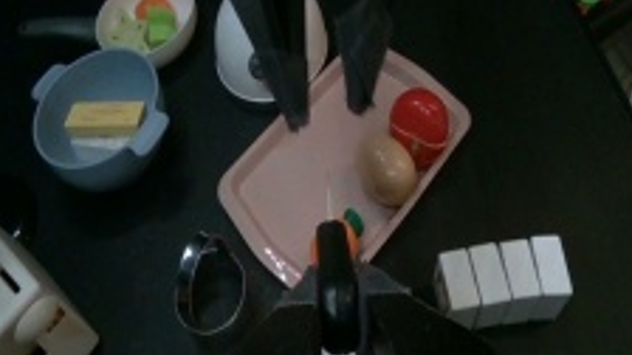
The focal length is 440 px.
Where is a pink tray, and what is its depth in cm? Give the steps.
Location: (277, 192)
Endpoints: (259, 255), (431, 77)
Size in the image = sqrt((431 - 259)**2 + (255 - 77)**2) = 248 px
Real size ~ 22.9 cm
Distance = focal length * real size / size in the image = 440 * 22.9 / 248 = 40.6 cm
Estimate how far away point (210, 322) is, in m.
0.37
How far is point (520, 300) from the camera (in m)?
0.33
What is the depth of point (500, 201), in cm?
40.6
